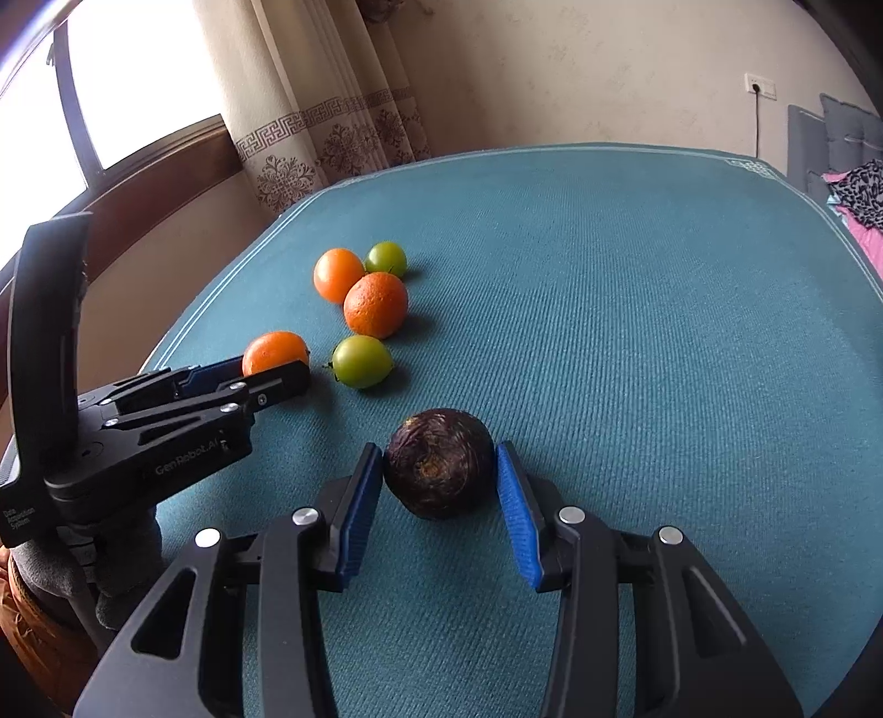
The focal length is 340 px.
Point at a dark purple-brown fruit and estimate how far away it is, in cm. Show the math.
Position in the image: (438, 463)
Edge pixels: (439, 408), (439, 519)
Span in the image = 519 − 408 = 111 px
Real span ≈ 3.9 cm
Depth = focal length × real span / span in the image = 340 × 3.9 / 111 = 11.9 cm
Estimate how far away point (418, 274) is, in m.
0.24
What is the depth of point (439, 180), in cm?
37.6
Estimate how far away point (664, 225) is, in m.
0.21
